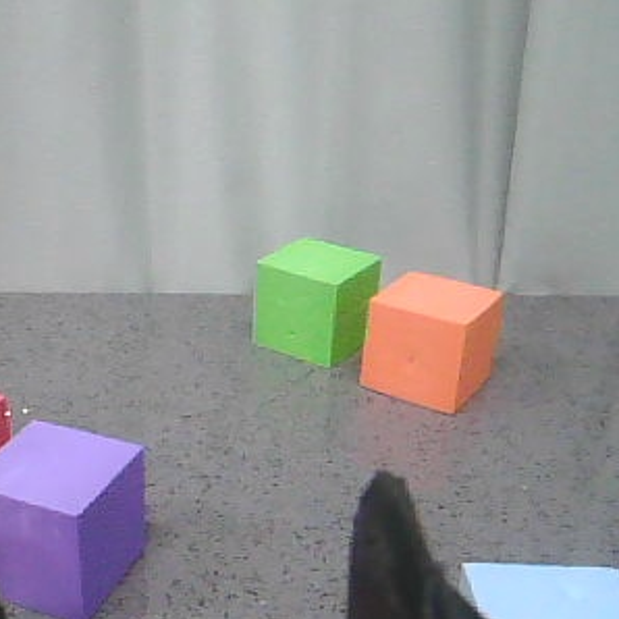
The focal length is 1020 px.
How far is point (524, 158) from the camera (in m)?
0.71
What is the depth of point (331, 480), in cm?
55.1
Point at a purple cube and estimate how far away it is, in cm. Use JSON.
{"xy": [55, 503], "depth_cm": 43.0}
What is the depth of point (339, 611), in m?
0.46
